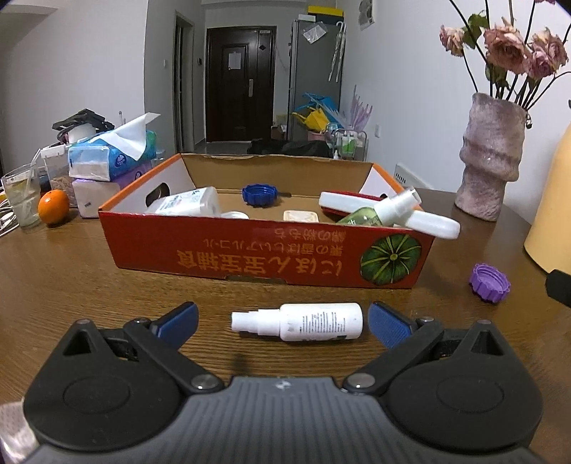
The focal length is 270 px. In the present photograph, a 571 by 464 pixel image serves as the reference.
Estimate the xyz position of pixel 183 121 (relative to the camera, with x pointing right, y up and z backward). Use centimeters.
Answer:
(-143.5, 165.9, -334.8)

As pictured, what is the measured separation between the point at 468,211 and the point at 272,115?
170.47 inches

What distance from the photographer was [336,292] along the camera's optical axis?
0.799 feet

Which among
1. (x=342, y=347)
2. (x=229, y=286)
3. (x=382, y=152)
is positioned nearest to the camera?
(x=342, y=347)

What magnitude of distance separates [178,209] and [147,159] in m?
0.203

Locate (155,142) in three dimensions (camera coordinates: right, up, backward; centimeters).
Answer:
(-22.7, 16.7, -40.9)

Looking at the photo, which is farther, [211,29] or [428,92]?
[211,29]

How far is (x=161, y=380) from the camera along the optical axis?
0.182 ft

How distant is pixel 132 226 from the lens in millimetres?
220

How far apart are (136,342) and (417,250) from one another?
22.6 cm

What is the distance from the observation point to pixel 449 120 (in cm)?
84.3

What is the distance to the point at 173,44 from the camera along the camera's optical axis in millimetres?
2432

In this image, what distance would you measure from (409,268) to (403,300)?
3.1 cm

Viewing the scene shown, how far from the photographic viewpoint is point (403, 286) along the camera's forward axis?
246mm

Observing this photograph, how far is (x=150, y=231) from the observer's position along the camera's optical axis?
223 mm

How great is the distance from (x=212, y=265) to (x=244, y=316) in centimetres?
7.3

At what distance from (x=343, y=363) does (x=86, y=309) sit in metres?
0.233

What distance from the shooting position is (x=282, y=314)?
18.5 centimetres

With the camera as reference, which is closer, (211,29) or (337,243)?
(337,243)

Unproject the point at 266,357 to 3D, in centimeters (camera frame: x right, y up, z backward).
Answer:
(-1.3, -8.7, -18.0)

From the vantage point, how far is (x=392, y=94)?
52.79 inches

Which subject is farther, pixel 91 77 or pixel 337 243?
pixel 91 77

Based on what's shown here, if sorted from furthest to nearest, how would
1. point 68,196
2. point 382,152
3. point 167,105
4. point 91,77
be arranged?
point 167,105
point 91,77
point 382,152
point 68,196
